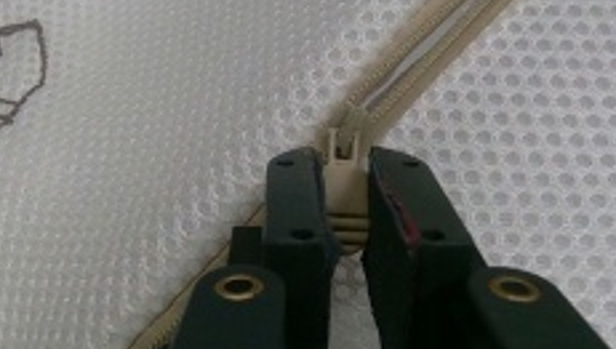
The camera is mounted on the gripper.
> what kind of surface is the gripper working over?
It's working over white mesh fabric with small holes.
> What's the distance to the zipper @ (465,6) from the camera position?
~12.7 centimeters.
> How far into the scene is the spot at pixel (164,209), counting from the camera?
~12.0 centimeters.
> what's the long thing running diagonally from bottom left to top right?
a beige zipper
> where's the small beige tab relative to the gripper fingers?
The tab is between the two dark gripper fingers.
